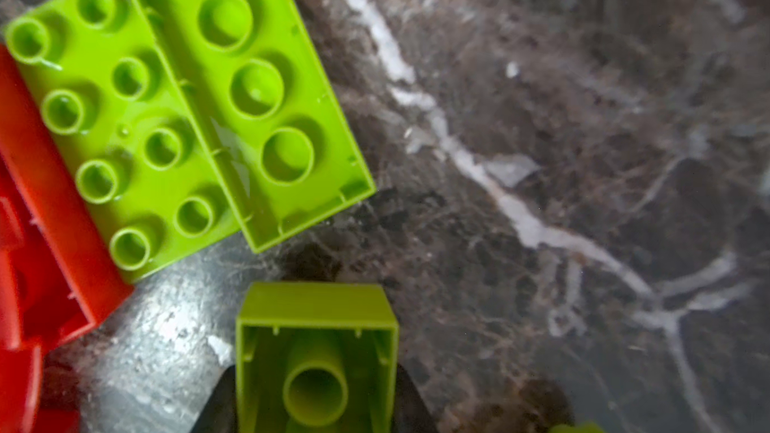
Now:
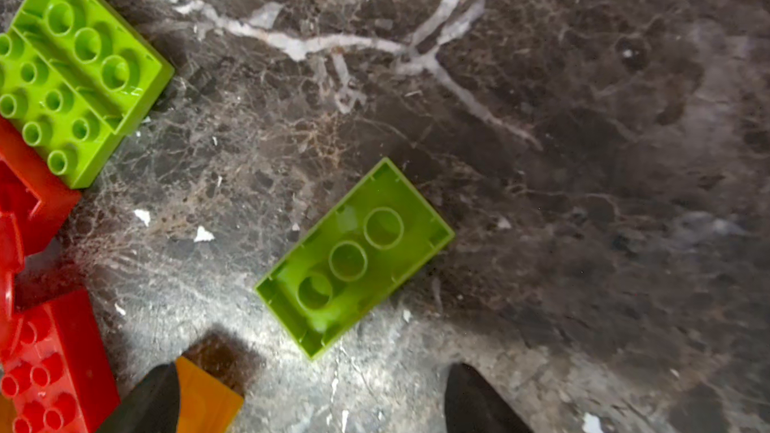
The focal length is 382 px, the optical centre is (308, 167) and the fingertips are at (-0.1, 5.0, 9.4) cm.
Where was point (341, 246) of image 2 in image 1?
out of view
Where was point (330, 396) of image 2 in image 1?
out of view
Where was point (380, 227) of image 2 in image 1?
out of view
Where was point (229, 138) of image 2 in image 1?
[393, 299]
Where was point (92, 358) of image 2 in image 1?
out of view
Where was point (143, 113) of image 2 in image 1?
[298, 228]
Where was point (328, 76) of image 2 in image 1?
[554, 284]
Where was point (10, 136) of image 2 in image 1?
[42, 153]
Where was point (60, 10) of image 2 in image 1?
[222, 1]
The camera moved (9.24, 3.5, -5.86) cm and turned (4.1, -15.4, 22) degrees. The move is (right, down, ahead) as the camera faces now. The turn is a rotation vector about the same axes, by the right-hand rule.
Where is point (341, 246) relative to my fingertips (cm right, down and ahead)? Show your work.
In image 1: out of view, so can't triangulate
Depth by eye ≈ 12.9 cm
Right of the camera ≈ 1.1 cm
Down from the camera ≈ 2.5 cm
From the fingertips = (right, down, depth) − fingertips = (1.1, 2.5, 12.9) − (-0.1, 5.0, 9.4) = (1.2, -2.5, 3.5) cm
Between the fingers? no
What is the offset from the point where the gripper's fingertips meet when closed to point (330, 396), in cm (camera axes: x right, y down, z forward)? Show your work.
In image 1: out of view, so can't triangulate
Depth by eye ≈ 14.5 cm
Right of the camera ≈ 0.8 cm
Down from the camera ≈ 8.1 cm
From the fingertips = (right, down, depth) − fingertips = (0.8, 8.1, 14.5) − (-0.1, 5.0, 9.4) = (0.9, 3.1, 5.1) cm
Between the fingers? no
